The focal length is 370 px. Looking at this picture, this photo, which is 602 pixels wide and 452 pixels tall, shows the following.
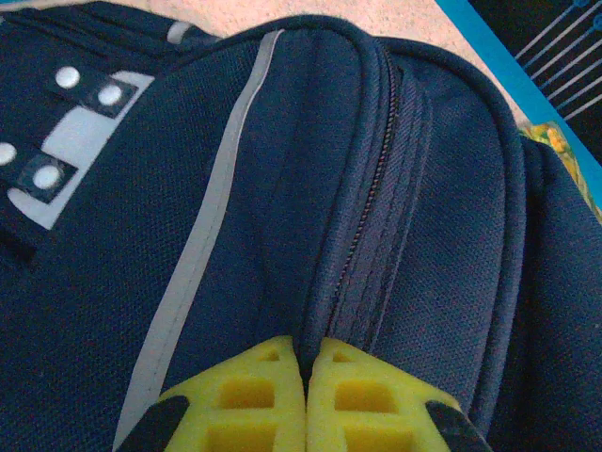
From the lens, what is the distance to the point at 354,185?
0.281 feet

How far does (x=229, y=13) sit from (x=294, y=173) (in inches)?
14.22

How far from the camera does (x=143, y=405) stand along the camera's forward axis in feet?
0.323

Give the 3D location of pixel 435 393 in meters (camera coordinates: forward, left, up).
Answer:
(0.065, -0.024, -0.030)

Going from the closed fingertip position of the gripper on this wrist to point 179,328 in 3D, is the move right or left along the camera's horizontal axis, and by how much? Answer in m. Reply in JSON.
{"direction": "left", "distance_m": 0.036}

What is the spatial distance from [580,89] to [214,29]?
46.8 cm

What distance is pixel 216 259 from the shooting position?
0.110 metres

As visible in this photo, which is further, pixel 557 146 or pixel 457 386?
pixel 557 146

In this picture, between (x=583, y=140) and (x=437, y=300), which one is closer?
(x=437, y=300)

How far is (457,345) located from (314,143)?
0.214 ft

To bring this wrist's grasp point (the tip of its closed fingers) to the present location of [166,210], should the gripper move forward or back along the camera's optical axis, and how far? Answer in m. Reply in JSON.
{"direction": "forward", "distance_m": 0.025}

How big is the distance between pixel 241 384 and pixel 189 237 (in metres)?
0.055

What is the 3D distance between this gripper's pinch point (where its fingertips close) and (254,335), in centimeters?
1.9

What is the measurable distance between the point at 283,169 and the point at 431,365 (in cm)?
6.7

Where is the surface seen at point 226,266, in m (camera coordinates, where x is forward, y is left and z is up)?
(0.109, 0.022, -0.012)

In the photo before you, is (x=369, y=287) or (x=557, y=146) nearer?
(x=369, y=287)

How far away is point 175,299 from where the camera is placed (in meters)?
0.108

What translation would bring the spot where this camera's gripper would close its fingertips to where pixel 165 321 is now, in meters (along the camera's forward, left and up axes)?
(0.012, 0.041, 0.006)

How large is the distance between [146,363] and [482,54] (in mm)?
562

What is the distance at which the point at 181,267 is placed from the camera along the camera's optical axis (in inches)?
4.35

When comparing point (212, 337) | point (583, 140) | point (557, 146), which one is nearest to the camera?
point (212, 337)

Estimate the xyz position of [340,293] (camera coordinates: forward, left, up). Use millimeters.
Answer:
(86, -9, -16)

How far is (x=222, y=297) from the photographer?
107 millimetres

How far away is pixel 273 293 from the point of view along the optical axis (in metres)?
0.101

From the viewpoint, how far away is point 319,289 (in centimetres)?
8.2

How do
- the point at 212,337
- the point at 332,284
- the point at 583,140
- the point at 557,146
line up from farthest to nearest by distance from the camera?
the point at 583,140, the point at 557,146, the point at 212,337, the point at 332,284

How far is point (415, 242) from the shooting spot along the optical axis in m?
0.104
